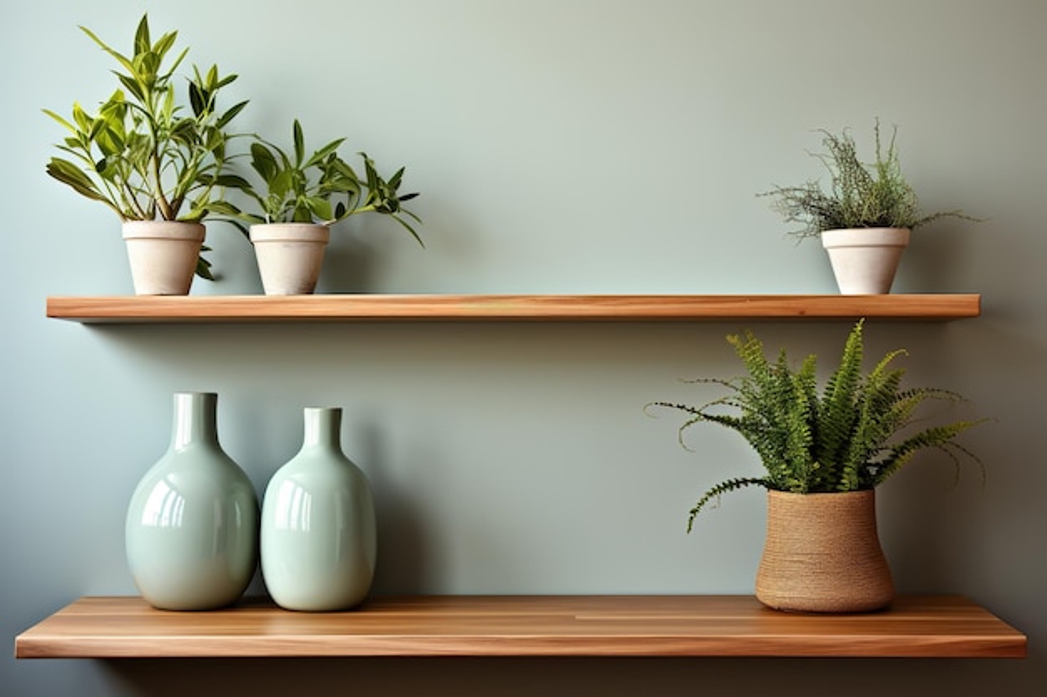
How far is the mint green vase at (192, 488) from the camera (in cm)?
186.4
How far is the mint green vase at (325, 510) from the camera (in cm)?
185.5
